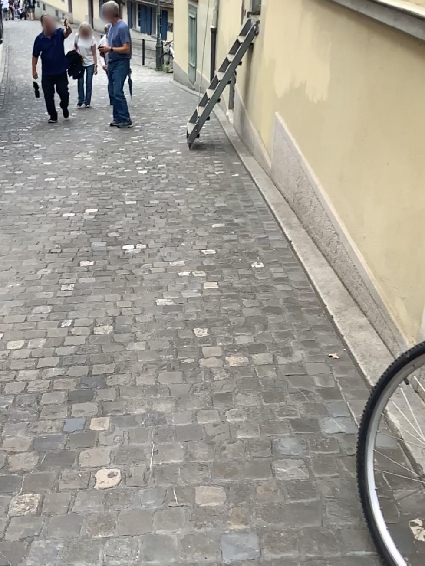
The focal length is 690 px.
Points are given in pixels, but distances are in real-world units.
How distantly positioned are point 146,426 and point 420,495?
0.94 m

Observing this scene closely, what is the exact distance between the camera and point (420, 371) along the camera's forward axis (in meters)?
2.48

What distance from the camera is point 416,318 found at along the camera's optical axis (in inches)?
102

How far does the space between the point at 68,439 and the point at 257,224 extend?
2898mm

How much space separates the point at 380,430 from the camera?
2.36 meters

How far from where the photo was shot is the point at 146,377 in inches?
110

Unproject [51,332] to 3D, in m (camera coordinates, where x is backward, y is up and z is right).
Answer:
(-3.23, -0.23, -0.75)

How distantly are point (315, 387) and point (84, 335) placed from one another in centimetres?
112

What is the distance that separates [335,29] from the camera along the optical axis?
157 inches

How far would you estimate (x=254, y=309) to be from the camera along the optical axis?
348 centimetres

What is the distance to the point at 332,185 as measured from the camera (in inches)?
158

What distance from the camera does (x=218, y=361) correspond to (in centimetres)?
292

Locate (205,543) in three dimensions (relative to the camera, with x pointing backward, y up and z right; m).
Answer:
(-1.91, -0.72, -0.02)

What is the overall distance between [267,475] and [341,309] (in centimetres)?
134

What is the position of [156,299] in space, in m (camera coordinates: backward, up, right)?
(-3.60, -0.09, -0.29)

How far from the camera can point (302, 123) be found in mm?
4846
